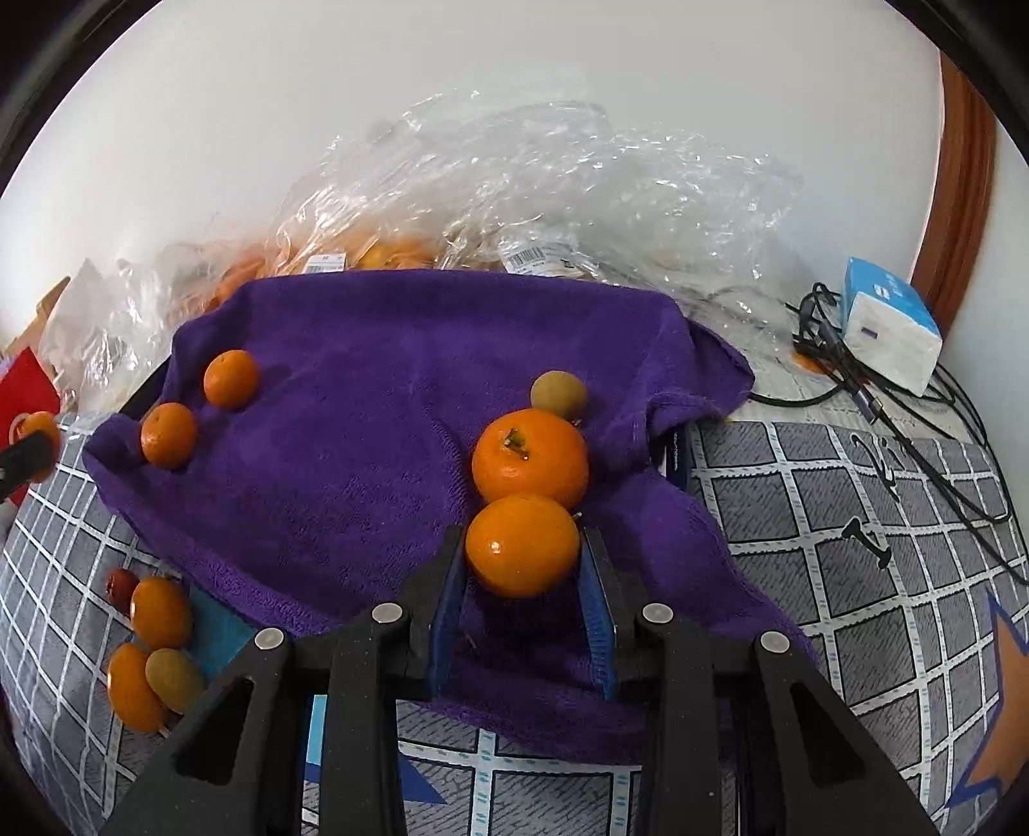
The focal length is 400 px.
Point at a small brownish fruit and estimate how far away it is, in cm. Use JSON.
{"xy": [557, 397], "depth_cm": 16.9}
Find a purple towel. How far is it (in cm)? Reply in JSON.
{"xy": [386, 400], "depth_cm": 19.4}
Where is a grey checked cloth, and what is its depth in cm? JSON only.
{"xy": [837, 513], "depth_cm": 13.4}
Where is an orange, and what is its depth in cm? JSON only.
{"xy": [521, 546], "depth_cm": 10.0}
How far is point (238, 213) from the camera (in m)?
0.331
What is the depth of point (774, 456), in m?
0.162
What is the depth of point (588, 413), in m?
0.180
